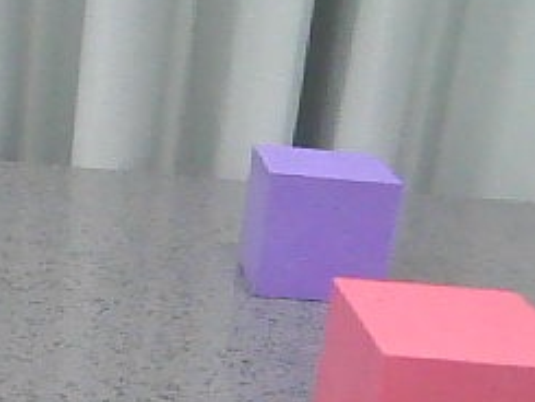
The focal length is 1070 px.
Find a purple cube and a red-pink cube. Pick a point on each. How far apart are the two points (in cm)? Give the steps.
Purple cube: pixel (322, 206), depth ~ 48.3 cm
Red-pink cube: pixel (453, 396), depth ~ 28.9 cm
Difference across the image ~ 6.2 cm
Depth difference = 48.3 - 28.9 = 19.4 cm
Straight-line distance = sqrt(difference across the image**2 + depth difference**2) = sqrt(6.2**2 + 19.4**2) = 20.4 cm
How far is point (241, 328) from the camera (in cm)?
45.7
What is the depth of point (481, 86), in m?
0.73
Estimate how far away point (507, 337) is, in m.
0.31
